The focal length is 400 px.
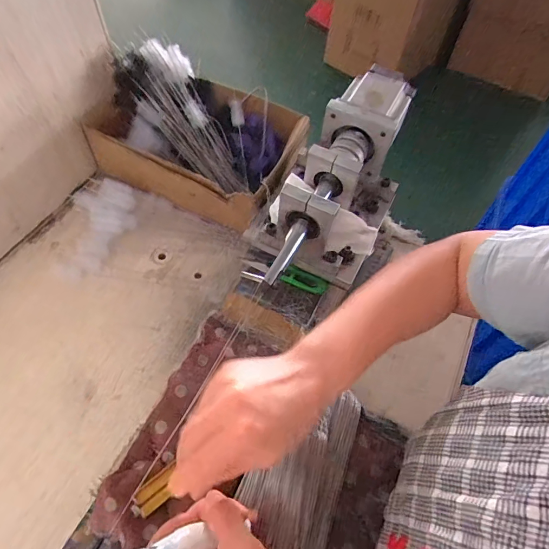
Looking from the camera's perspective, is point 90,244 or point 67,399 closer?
point 67,399

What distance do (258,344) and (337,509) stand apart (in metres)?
0.185

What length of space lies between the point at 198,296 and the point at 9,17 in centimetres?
38.1

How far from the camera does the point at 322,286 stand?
1.605 ft

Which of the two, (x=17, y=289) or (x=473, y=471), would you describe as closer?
(x=473, y=471)

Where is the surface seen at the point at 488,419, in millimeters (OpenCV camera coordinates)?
(141, 96, 261)

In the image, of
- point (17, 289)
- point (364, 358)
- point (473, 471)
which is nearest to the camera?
point (473, 471)

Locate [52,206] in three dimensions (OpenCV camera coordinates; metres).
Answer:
(-0.330, -0.101, 0.587)

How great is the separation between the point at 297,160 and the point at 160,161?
18.7 cm

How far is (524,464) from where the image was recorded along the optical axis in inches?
8.73

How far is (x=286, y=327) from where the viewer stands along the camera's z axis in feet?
1.533

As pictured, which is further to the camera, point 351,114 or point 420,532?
point 351,114

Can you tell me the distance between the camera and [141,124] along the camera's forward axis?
59.1 cm

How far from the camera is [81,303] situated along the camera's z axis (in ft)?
1.714

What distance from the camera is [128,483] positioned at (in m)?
0.362

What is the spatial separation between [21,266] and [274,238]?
357 millimetres

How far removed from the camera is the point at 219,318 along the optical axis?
0.453 m

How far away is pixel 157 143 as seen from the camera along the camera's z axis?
59.1 cm

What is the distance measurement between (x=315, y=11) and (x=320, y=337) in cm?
246.4

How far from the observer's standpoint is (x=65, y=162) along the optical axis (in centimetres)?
58.3

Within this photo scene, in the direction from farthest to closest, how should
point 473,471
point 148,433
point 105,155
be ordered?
point 105,155 → point 148,433 → point 473,471

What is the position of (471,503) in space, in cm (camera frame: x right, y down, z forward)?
(11.8, 13.6, 23.5)

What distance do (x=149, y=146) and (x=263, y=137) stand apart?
0.173 m
